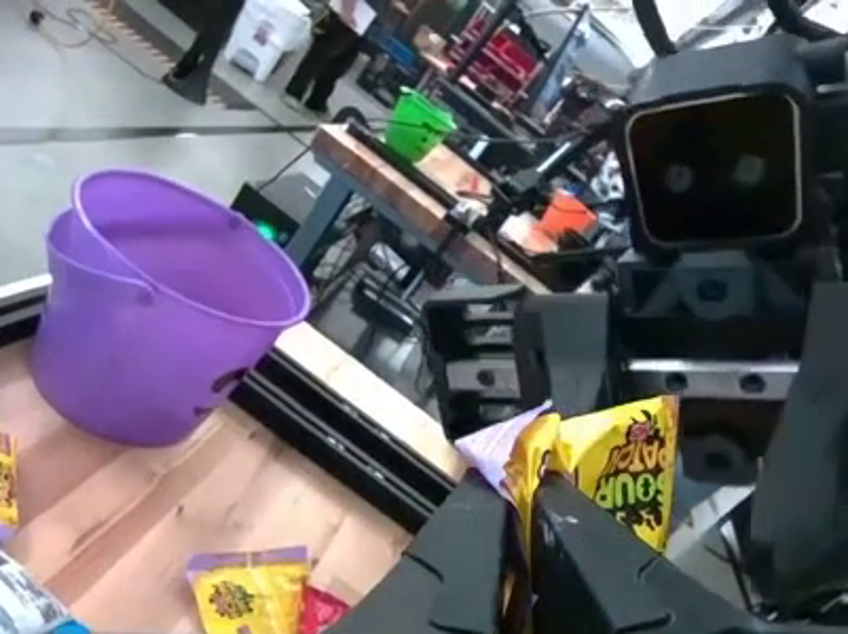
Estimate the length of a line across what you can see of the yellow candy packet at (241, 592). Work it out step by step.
Actual size ≈ 6.0 cm
Endpoints: (193, 592), (301, 592)
Size in pixels = 301 - 193 = 108 px
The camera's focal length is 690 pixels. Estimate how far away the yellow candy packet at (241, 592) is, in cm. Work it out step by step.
Distance = focal length · actual size / size in pixels = 690 · 6.0 / 108 = 38.3 cm
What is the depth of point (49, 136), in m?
2.527
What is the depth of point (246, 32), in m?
4.484
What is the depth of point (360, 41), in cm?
474.8
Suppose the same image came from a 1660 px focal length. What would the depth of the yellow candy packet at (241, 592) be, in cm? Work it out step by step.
Distance = focal length · actual size / size in pixels = 1660 · 6.0 / 108 = 92.2 cm
